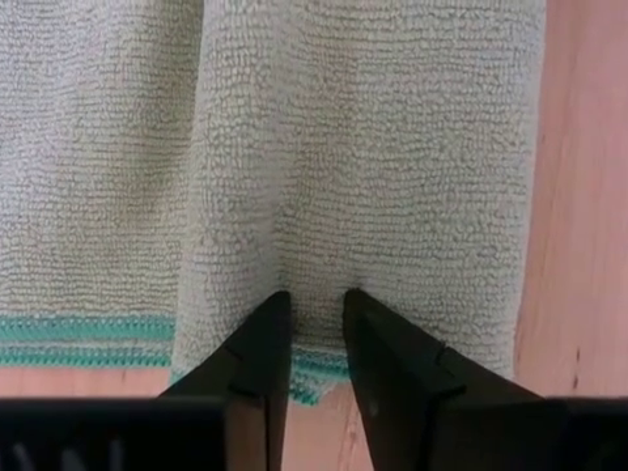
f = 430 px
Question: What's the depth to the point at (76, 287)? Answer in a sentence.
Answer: The range from the camera to the point at (76, 287) is 110 mm.

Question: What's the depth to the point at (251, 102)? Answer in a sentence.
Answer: The range from the camera to the point at (251, 102) is 100 mm.

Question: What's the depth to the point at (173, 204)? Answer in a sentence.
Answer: The range from the camera to the point at (173, 204) is 113 mm.

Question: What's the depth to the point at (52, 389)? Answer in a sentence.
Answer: The range from the camera to the point at (52, 389) is 113 mm.

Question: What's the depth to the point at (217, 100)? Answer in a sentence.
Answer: The range from the camera to the point at (217, 100) is 99 mm.

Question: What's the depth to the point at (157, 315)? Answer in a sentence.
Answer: The range from the camera to the point at (157, 315) is 112 mm.

